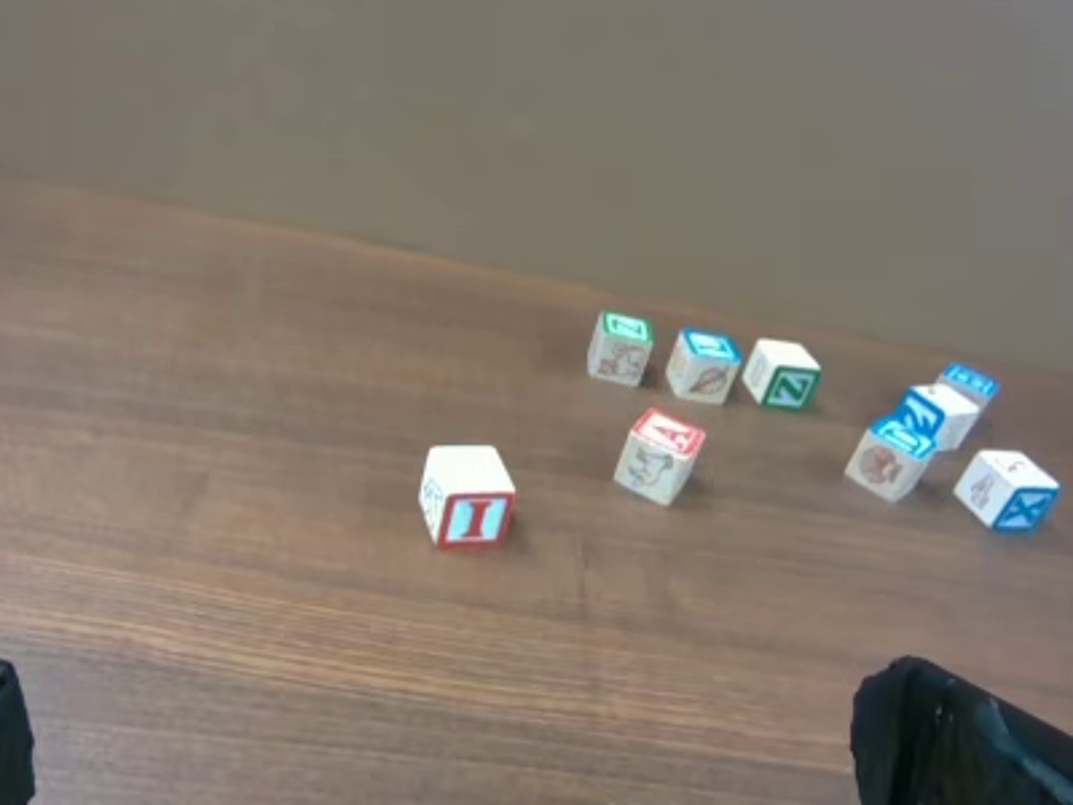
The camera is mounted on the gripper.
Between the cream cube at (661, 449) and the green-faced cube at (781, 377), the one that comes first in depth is the cream cube.
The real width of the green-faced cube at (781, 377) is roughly 0.041 metres.
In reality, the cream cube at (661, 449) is 0.034 metres wide.
